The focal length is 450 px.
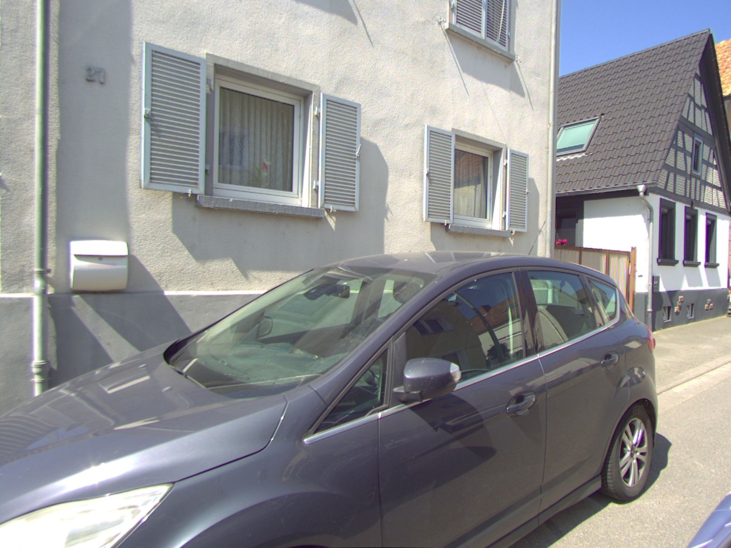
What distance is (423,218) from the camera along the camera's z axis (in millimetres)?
5812

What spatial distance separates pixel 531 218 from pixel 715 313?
10.1 metres

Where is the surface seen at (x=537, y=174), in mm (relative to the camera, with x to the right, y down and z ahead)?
(2802, -1562, 7281)

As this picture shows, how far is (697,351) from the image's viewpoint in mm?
8267

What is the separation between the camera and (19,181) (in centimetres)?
347

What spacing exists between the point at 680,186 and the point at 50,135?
13241mm

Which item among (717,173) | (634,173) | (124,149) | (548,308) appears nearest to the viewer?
(548,308)

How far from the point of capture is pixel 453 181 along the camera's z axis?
6716mm

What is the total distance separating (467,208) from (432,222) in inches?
47.6

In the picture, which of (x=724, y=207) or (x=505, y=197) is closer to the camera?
(x=505, y=197)

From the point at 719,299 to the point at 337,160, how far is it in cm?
1417

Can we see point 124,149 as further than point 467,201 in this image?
No

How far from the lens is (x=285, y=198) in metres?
4.92

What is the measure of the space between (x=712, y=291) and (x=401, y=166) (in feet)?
41.1

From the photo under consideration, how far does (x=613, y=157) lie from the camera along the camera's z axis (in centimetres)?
1104

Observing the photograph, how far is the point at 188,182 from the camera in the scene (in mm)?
4087

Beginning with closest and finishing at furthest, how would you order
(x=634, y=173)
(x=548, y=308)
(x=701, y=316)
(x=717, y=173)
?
(x=548, y=308) → (x=634, y=173) → (x=701, y=316) → (x=717, y=173)

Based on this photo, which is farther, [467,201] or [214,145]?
[467,201]

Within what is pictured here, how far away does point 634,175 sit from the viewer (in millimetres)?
10189

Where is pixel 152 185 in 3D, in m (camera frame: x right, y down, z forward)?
(-1.81, -0.73, 3.91)

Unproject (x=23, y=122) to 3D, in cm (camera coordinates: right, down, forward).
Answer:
(-257, -110, 349)

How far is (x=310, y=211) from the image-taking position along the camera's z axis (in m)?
4.79

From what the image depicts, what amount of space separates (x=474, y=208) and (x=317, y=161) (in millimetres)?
3058
